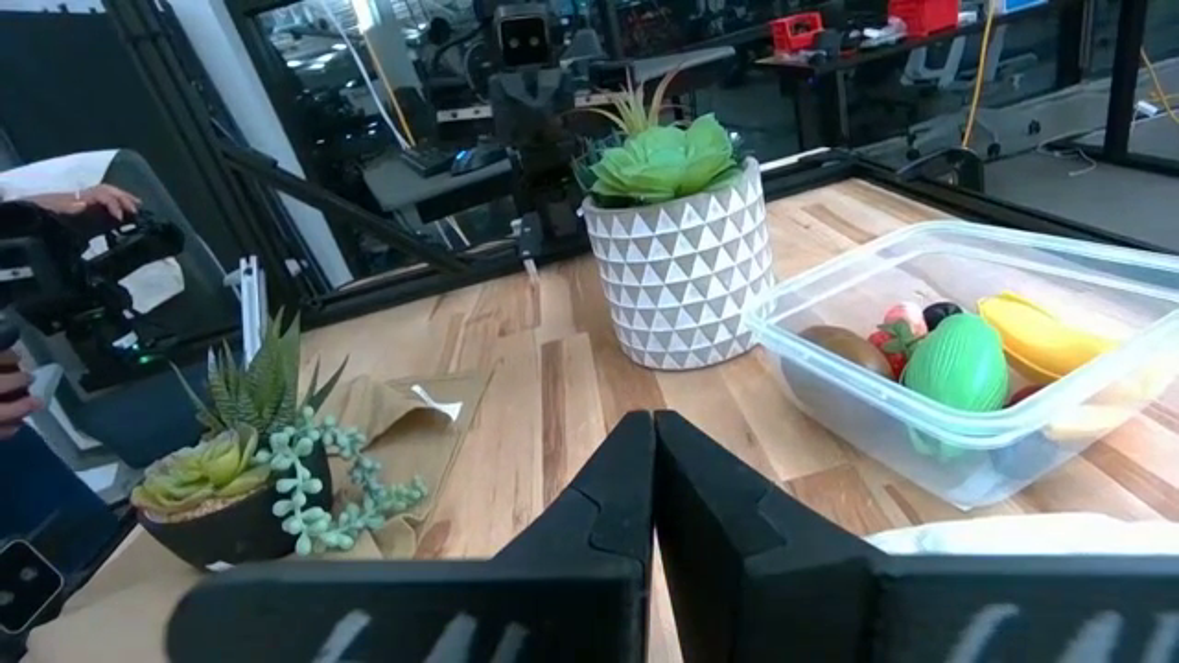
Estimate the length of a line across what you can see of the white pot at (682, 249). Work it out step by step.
Real size ~ 12.1 cm
Edges: (605, 293), (769, 251)
Size in pixels = sqrt((769 - 605)**2 + (293 - 251)**2) = 169 px
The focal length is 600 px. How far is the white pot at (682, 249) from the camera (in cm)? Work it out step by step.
Distance from the camera = focal length * real size / size in pixels = 600 * 12.1 / 169 = 43.0 cm
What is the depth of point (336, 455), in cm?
38.6
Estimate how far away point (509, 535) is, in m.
0.333
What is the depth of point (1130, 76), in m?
2.599
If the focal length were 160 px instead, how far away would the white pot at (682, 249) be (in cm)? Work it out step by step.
Distance from the camera = focal length * real size / size in pixels = 160 * 12.1 / 169 = 11.5 cm
